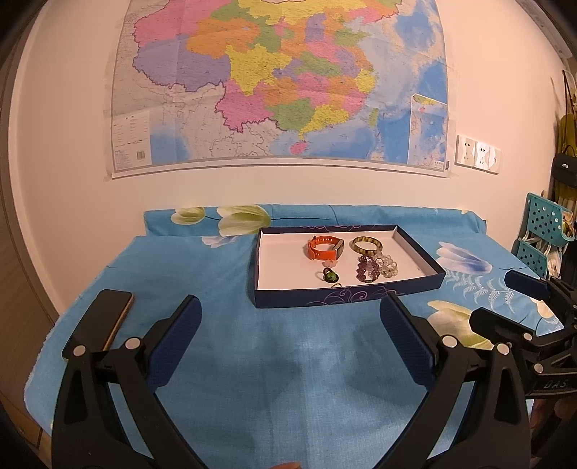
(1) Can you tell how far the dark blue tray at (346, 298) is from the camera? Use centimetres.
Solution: roughly 28.1 centimetres
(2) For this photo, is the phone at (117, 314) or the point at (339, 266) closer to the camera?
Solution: the phone at (117, 314)
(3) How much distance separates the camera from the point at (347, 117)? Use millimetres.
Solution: roughly 436 millimetres
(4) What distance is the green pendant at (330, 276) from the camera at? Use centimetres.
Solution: roughly 32.7 centimetres
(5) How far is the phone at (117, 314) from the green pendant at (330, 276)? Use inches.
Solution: roughly 12.6 inches
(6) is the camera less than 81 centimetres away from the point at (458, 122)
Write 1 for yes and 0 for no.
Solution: 1
